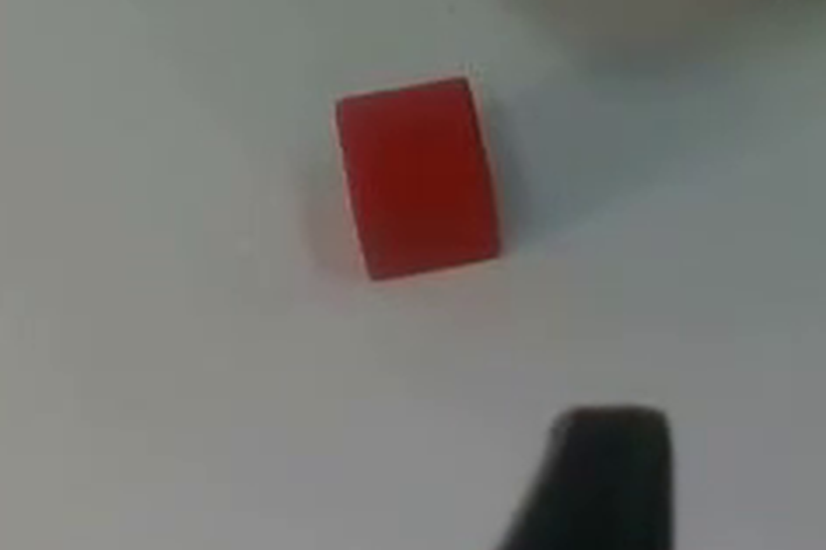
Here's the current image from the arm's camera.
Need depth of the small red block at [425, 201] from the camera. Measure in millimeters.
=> Around 434 mm
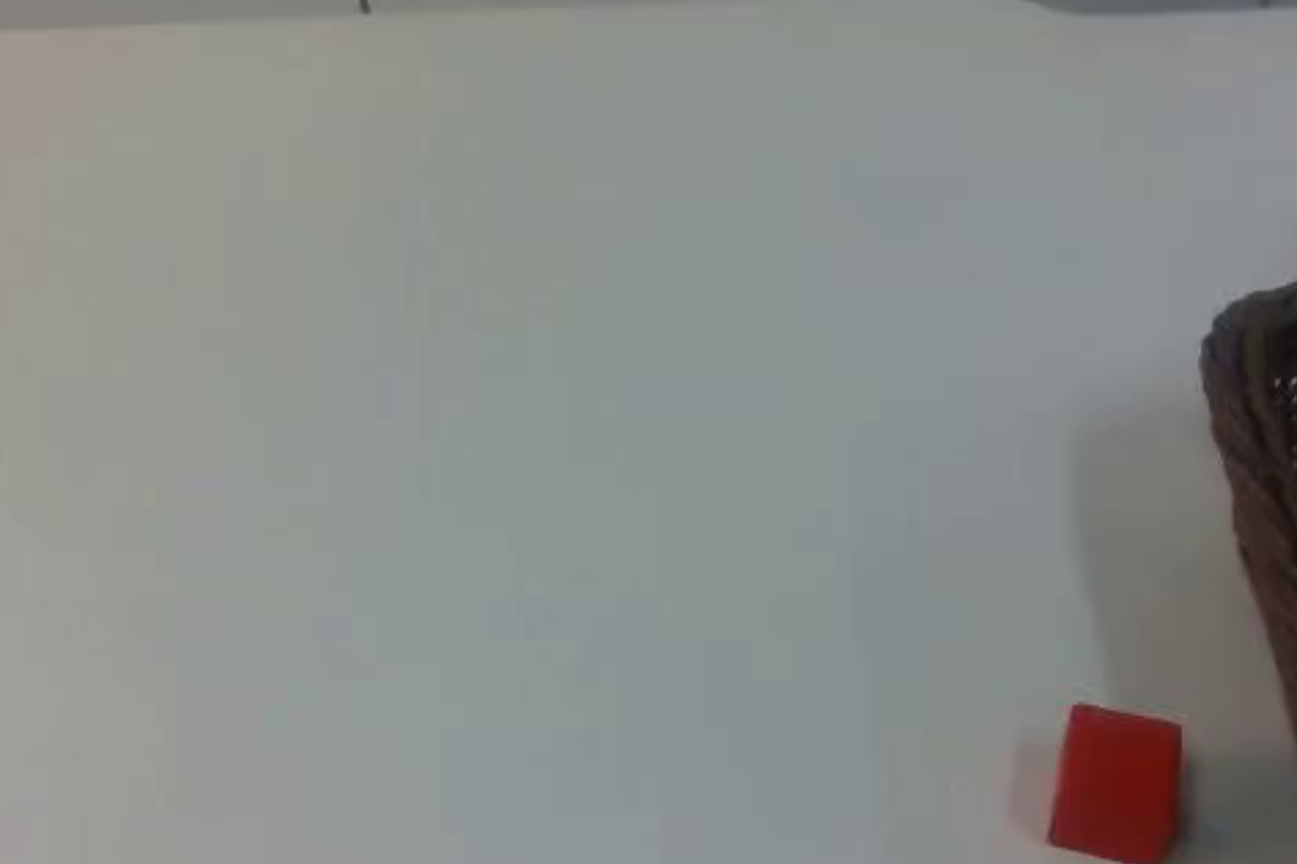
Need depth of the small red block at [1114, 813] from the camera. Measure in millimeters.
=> Around 437 mm
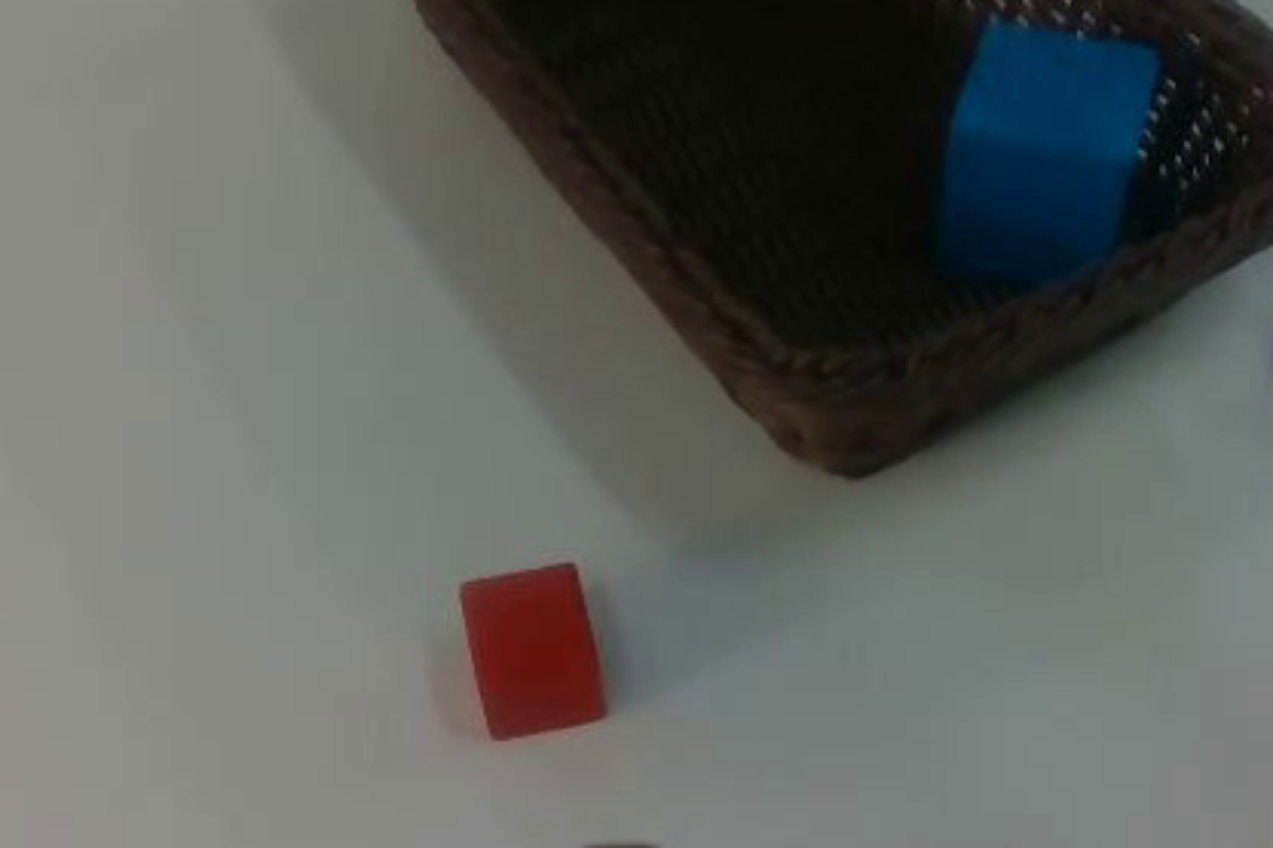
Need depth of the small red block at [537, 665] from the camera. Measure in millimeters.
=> Around 434 mm
